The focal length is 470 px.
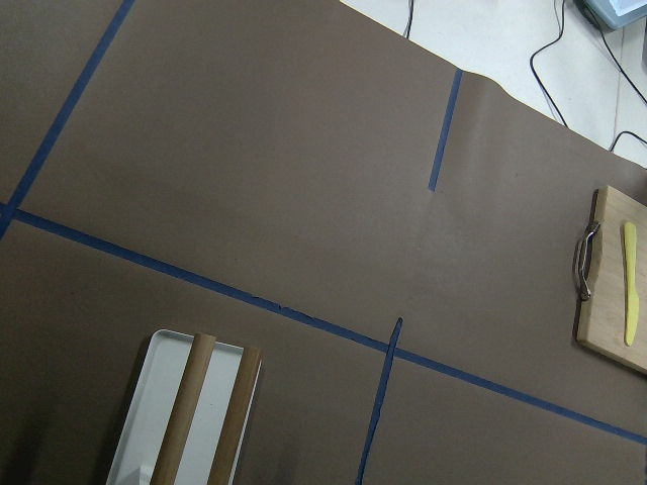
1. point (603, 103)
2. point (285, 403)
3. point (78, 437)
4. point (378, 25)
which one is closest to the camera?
point (78, 437)

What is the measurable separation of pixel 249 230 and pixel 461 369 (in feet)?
0.96

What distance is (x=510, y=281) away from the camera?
0.60 metres

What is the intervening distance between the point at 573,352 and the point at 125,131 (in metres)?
0.60

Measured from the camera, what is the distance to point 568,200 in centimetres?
66.6

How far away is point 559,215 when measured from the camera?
654mm

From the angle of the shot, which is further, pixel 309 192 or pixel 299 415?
pixel 309 192

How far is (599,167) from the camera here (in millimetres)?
704

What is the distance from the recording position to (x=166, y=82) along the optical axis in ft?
1.65

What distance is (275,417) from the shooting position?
465 millimetres

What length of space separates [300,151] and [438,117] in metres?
0.20

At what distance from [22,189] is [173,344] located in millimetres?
199

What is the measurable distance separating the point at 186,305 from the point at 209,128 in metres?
0.19

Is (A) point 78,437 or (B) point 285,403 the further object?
(B) point 285,403

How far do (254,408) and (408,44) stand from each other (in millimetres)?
496

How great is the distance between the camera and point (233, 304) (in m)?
0.47

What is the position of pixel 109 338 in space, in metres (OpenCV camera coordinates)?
(-0.196, 0.086, 0.430)

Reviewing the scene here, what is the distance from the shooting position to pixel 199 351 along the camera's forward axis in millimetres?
324

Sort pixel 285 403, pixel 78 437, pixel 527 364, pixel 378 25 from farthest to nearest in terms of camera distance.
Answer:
pixel 378 25
pixel 527 364
pixel 285 403
pixel 78 437

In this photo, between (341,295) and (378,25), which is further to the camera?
(378,25)

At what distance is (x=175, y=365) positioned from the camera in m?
0.44

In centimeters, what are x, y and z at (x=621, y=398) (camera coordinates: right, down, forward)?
(39.3, 20.3, 61.9)

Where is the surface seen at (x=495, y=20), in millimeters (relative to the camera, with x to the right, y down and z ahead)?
(313, -409, 854)
